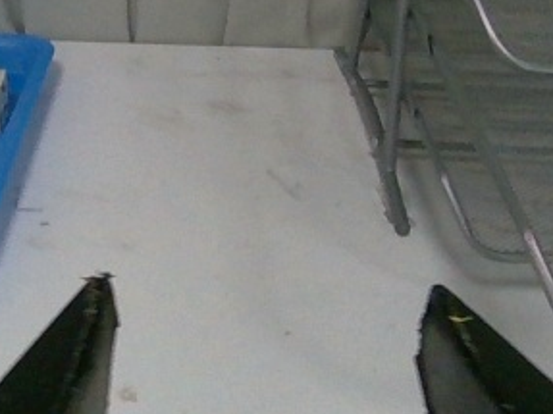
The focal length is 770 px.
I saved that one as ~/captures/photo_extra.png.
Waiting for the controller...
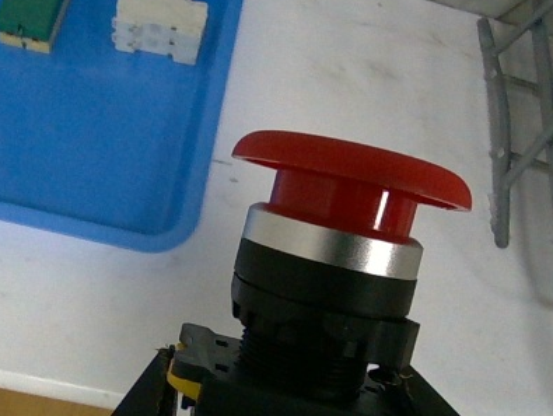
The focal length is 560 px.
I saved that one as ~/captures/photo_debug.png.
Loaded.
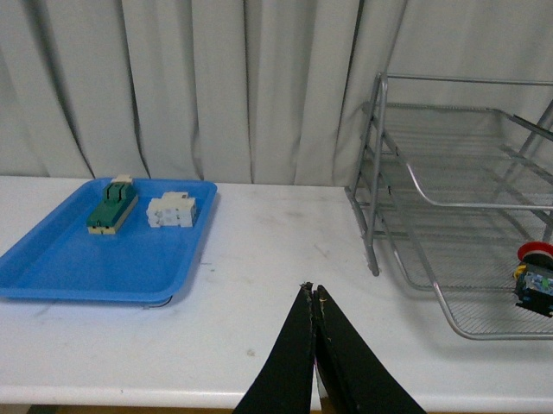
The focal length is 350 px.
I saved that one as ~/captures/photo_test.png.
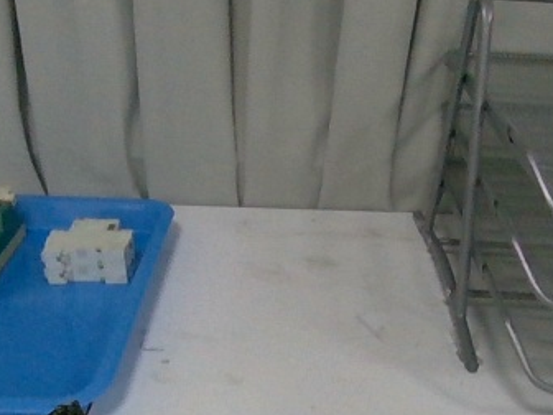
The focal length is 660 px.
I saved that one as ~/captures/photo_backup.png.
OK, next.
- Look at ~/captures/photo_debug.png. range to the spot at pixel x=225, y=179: 0.46 meters
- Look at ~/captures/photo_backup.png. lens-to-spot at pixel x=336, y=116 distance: 0.69 meters
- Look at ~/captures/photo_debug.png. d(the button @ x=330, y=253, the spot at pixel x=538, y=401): 0.44 meters
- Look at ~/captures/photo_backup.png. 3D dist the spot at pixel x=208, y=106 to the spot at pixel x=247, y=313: 0.23 meters
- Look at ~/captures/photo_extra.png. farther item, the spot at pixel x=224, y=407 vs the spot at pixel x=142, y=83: The spot at pixel x=142, y=83
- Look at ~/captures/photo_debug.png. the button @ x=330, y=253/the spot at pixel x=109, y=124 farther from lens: The spot at pixel x=109, y=124
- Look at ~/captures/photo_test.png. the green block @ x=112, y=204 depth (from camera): 0.61 meters
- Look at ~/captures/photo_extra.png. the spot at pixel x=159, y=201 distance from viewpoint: 0.54 meters
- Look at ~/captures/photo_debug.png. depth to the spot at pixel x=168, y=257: 0.41 meters
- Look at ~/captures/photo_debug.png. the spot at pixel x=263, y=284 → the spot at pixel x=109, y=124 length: 0.40 meters
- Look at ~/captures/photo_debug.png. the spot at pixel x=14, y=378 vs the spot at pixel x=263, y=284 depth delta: 0.26 meters
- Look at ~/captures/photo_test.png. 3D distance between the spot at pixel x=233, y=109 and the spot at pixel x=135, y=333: 0.42 meters
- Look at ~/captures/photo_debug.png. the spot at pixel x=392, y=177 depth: 0.08 meters
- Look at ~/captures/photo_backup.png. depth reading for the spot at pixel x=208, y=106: 0.69 meters
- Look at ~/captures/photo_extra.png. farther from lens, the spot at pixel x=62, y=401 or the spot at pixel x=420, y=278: The spot at pixel x=420, y=278
